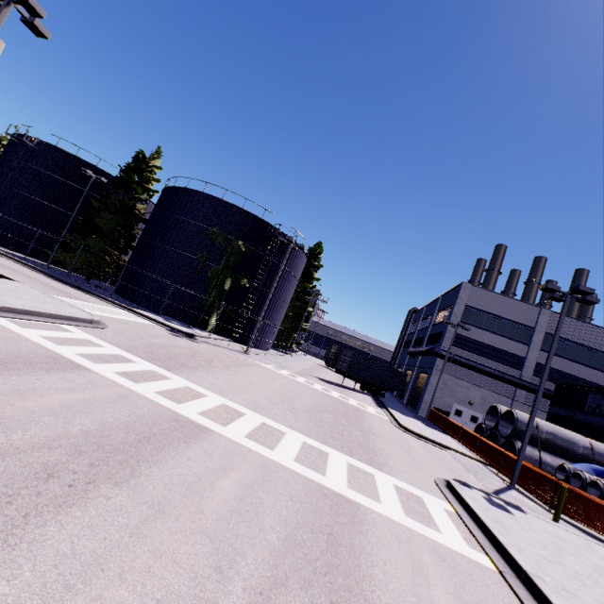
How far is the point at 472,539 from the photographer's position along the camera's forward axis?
7117 mm

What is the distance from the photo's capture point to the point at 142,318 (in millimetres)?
21469

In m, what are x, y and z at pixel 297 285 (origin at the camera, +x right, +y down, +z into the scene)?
(-0.67, -2.61, 47.78)

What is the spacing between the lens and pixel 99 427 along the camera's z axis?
546 centimetres

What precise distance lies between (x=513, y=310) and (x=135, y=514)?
3732 cm

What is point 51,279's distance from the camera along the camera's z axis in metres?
22.5

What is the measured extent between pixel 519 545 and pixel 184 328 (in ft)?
70.9

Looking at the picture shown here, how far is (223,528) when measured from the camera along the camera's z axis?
4.20 metres

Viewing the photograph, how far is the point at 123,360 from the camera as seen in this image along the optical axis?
9945mm

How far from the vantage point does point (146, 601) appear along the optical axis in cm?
286

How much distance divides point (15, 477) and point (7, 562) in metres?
1.29

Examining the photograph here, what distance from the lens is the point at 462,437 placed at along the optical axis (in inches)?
848

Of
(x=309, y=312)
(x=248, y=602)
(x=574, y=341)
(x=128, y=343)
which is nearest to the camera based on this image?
(x=248, y=602)

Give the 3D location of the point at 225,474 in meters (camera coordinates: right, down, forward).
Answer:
(-1.43, 3.20, 5.61)

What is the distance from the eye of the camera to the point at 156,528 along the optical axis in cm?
376

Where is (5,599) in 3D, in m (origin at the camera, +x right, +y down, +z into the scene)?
(-2.40, 2.41, 2.44)

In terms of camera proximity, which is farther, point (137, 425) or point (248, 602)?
point (137, 425)

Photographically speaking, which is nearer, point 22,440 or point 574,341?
point 22,440

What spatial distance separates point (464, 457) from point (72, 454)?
19247 millimetres

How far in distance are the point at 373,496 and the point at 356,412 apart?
444 inches

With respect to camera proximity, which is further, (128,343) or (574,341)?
(574,341)

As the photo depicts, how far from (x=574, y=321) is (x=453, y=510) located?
32.8m

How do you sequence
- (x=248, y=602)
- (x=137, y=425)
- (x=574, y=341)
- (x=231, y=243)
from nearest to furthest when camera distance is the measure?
(x=248, y=602) < (x=137, y=425) < (x=231, y=243) < (x=574, y=341)
